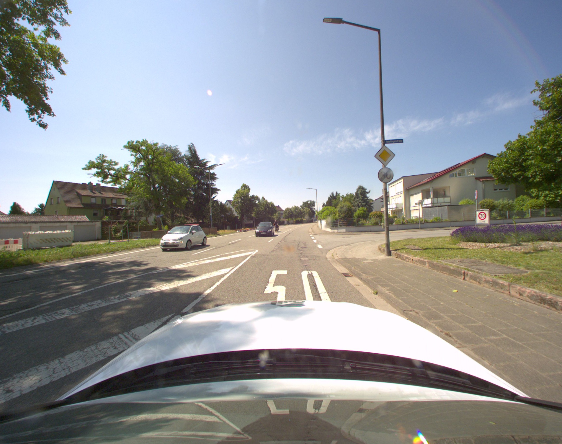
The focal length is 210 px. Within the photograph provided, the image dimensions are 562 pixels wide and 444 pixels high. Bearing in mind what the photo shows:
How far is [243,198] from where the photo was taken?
164 feet

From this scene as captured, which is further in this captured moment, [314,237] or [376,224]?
[376,224]

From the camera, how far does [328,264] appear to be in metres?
7.52

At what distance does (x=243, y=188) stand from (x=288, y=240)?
38.8 metres

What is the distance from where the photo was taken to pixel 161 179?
2830cm

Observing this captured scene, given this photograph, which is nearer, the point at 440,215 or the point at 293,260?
the point at 293,260

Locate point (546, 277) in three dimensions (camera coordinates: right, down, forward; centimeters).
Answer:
(458, 99, 369)

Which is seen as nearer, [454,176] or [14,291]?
[14,291]

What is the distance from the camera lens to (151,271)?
6.84m

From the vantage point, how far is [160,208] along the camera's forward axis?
97.3 ft

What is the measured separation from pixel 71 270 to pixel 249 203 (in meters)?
44.9

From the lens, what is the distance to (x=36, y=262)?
338 inches

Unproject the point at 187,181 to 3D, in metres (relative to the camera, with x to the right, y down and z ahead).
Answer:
(-13.95, -5.56, 30.00)

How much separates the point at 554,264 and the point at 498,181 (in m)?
8.64

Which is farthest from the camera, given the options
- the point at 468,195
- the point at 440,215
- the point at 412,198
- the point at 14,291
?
the point at 412,198

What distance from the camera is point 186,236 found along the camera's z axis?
13.0 m

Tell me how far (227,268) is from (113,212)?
50397mm

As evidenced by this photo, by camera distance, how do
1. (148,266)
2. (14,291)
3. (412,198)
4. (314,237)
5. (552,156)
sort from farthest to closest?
(412,198), (314,237), (552,156), (148,266), (14,291)

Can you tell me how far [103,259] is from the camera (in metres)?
9.80

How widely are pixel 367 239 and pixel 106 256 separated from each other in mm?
15653

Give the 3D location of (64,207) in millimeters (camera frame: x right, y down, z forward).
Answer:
(-43163, -2645, 41204)

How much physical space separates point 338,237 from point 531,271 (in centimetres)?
1376

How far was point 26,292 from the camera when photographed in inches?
197
